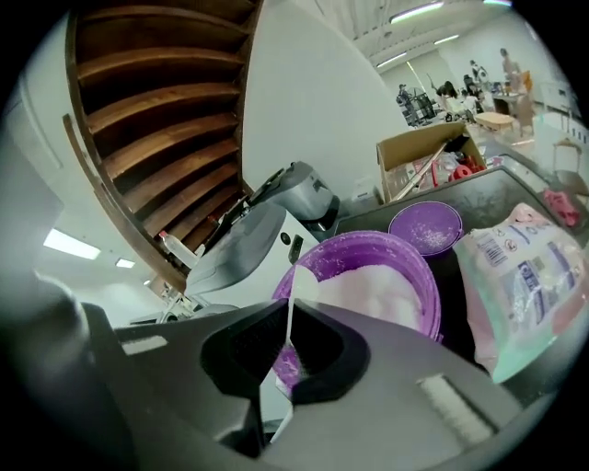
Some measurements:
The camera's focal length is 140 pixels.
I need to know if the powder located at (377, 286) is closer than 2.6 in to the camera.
No
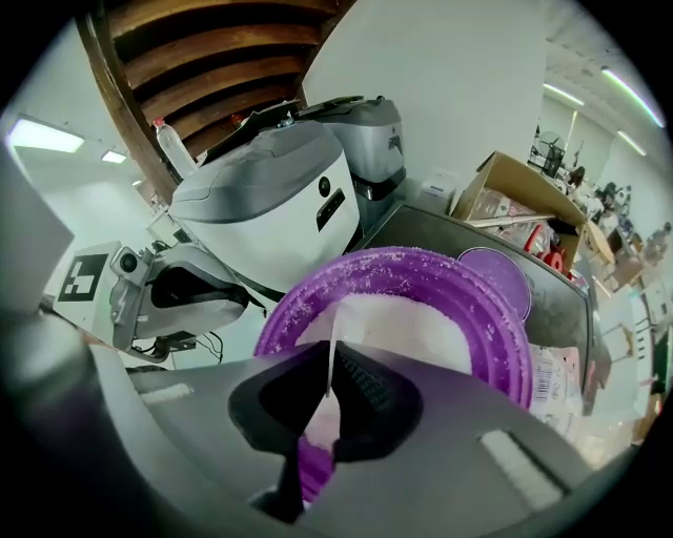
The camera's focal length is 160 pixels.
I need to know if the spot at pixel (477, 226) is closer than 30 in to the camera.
Yes
